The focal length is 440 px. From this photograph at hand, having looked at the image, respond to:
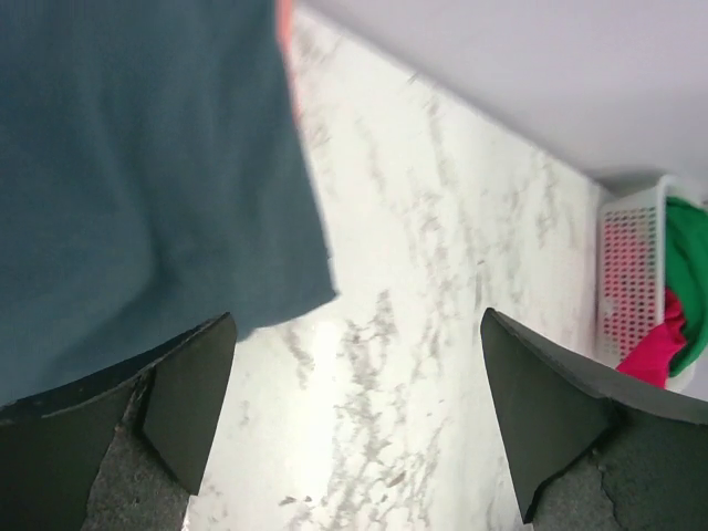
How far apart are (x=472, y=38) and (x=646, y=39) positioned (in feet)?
0.47

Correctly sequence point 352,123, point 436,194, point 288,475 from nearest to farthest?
1. point 288,475
2. point 352,123
3. point 436,194

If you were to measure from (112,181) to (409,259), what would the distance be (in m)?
0.28

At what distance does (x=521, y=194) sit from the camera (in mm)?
572

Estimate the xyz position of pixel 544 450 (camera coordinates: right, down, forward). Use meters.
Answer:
(0.042, 0.042, 0.098)

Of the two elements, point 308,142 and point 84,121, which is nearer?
point 84,121

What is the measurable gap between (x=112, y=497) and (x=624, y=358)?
0.74 metres

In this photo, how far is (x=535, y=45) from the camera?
383 mm

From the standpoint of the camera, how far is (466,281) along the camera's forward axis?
19.40 inches

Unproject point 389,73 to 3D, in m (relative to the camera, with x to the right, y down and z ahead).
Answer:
(0.028, -0.183, 0.408)

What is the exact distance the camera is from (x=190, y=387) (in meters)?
0.11

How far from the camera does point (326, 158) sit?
36.1 centimetres

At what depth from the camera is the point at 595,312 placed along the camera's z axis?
0.73 m

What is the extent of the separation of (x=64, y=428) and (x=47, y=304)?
17.5 cm

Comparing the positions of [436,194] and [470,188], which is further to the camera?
[470,188]

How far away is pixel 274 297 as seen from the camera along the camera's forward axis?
27.5 cm

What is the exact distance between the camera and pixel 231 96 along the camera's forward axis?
24.9cm
